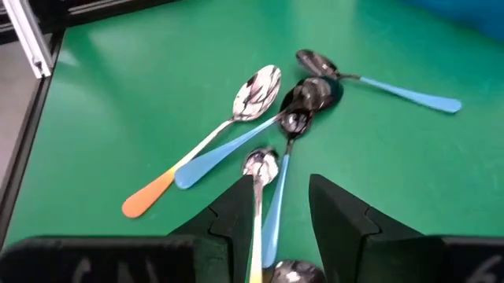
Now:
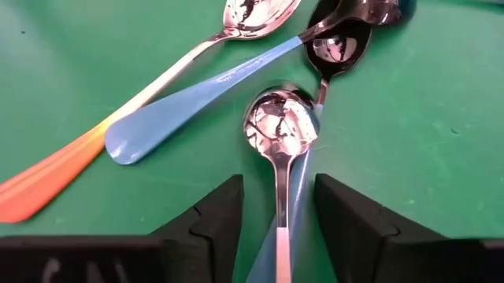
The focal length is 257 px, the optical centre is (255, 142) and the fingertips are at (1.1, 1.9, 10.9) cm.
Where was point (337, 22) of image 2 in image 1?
[293, 109]
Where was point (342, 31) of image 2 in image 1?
[296, 116]
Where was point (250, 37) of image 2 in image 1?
[247, 119]
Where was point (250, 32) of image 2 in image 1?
[246, 118]
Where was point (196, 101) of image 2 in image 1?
[220, 155]
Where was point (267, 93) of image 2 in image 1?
[255, 151]
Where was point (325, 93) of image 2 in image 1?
[292, 148]
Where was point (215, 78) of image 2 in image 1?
[228, 144]
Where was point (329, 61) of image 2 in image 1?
[289, 131]
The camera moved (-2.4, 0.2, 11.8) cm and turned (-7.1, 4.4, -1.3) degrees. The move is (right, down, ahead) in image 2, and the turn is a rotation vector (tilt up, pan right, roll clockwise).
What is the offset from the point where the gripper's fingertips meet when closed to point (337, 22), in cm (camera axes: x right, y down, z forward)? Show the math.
Same point in image 1: (293, 109)
Lens distortion: small
With the camera's turn undone = (293, 109) rotated by (7.1, -4.4, 1.3) degrees = (275, 77)
Shift in x = 275 − 337 = -62 px
Pixels from centre = 275 − 255 = 20 px
Depth = (focal length × move right − pixels from centre × move ahead) / shift = (257 × (-2.4) − 20 × 11.8) / (-62) = (-616.8 − 236) / (-62) = -852.8 / (-62) = 13.8 cm
Right of the camera = (x − centre x) × depth / focal length = (337 − 255) × 13.8 / 257 = 4.4 cm
Down from the camera = (y − centre y) × depth / focal length = (22 − 142) × 13.8 / 257 = -6.4 cm
Offset = (right, down, depth) − fingertips = (4.4, -6.4, 13.8) − (1.1, 1.9, 10.9) = (3.3, -8.3, 2.9) cm
If I closed now, would that point be between the fingertips? no
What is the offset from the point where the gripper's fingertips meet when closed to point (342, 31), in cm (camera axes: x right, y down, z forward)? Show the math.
Same point in image 1: (296, 116)
Lens distortion: small
With the camera's turn undone = (296, 116) rotated by (7.1, -4.4, 1.3) degrees = (278, 84)
Shift in x = 278 − 342 = -64 px
Pixels from centre = 278 − 255 = 23 px
Depth = (focal length × move right − pixels from centre × move ahead) / shift = (257 × (-2.4) − 23 × 11.8) / (-64) = (-616.8 − 271.4) / (-64) = -888.2 / (-64) = 13.9 cm
Right of the camera = (x − centre x) × depth / focal length = (342 − 255) × 13.9 / 257 = 4.7 cm
Down from the camera = (y − centre y) × depth / focal length = (31 − 142) × 13.9 / 257 = -6.0 cm
Offset = (right, down, depth) − fingertips = (4.7, -6.0, 13.9) − (1.1, 1.9, 10.9) = (3.6, -7.9, 3.0) cm
If I closed now, would that point be between the fingertips? no
